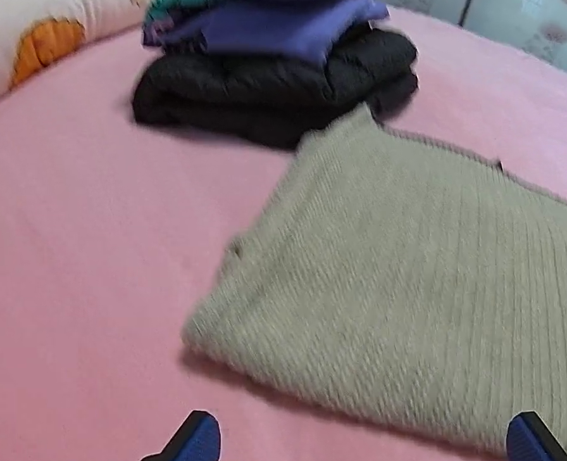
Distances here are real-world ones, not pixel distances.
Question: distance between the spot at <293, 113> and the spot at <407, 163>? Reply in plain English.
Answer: Roughly 4.8 in in a straight line.

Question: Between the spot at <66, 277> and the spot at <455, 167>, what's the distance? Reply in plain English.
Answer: Straight line: 14.5 in.

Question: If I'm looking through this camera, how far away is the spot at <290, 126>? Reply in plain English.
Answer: That's 15.2 in.

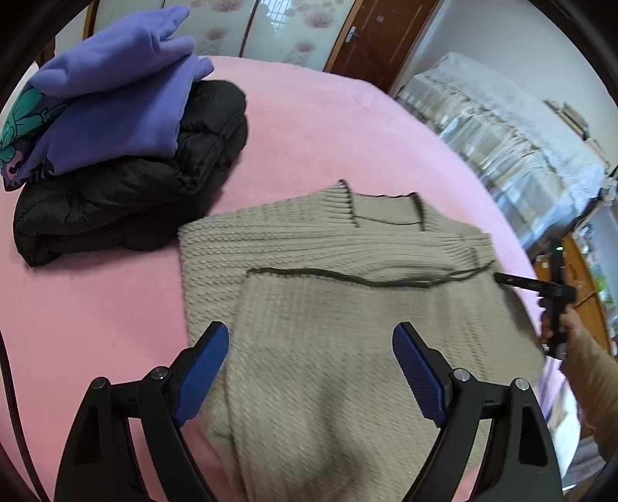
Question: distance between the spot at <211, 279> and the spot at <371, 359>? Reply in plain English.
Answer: Roughly 6.1 in in a straight line.

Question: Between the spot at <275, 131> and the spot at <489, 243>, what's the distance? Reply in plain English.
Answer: Straight line: 19.3 in.

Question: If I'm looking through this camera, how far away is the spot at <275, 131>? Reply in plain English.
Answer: That's 15.5 in.

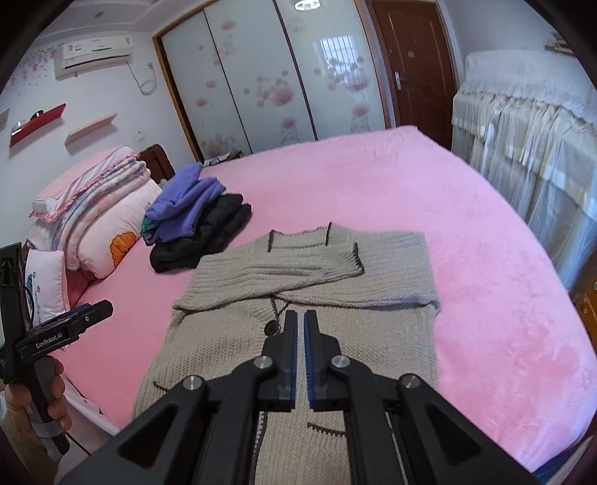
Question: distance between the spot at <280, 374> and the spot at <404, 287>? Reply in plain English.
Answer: Roughly 13.0 in in a straight line.

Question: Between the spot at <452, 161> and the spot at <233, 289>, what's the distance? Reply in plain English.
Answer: Straight line: 34.6 in.

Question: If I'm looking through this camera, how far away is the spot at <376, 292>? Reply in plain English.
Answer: That's 14.3 in.

